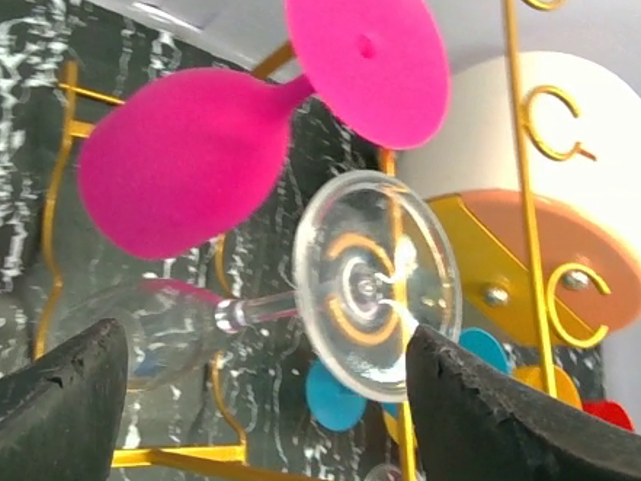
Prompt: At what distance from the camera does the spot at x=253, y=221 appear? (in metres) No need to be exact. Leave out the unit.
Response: 0.58

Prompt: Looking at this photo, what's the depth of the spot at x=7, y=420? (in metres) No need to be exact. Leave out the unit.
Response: 0.08

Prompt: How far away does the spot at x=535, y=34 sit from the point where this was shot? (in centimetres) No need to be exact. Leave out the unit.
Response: 59

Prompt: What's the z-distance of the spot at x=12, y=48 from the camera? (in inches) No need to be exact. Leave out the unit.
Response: 18

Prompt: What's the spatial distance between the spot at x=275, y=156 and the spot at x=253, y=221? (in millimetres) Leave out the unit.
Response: 318

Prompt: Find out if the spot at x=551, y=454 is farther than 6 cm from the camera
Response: Yes

